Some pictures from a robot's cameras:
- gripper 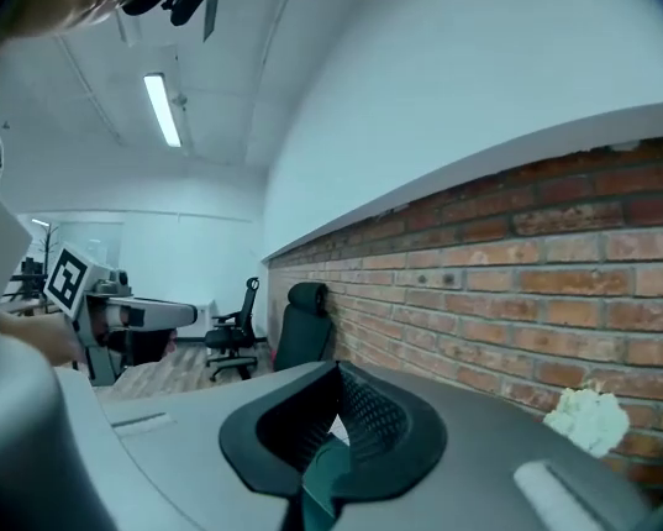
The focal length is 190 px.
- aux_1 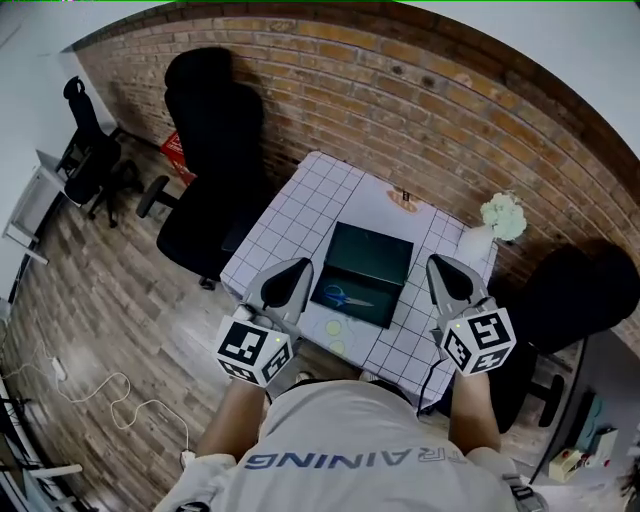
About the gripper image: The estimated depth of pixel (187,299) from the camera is 2.56 meters.
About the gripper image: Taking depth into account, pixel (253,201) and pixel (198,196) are 0.96 meters apart.
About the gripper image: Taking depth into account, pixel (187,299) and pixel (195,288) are 0.23 meters apart.
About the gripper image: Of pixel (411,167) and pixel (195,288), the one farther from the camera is pixel (195,288).
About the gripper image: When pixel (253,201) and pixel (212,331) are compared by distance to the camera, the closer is pixel (212,331).
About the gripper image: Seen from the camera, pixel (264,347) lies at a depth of 2.75 meters.
